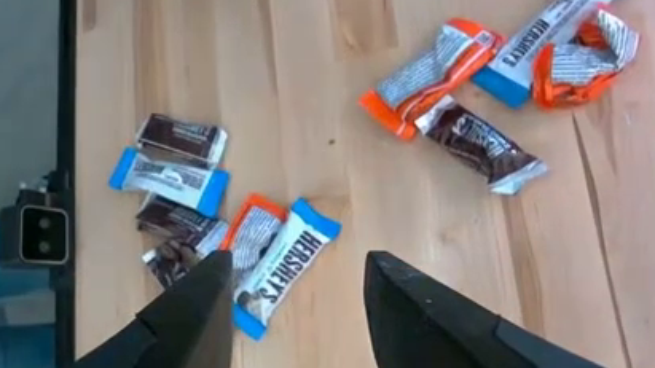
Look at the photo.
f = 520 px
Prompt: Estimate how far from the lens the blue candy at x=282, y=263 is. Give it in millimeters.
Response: 325 mm

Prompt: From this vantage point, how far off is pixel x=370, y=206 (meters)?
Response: 0.332 m

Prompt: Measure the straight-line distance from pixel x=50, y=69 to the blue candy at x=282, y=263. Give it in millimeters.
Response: 1577 mm

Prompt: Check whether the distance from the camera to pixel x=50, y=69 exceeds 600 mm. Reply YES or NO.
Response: YES

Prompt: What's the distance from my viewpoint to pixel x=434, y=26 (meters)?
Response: 0.341 m

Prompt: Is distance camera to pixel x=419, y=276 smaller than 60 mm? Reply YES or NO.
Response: NO

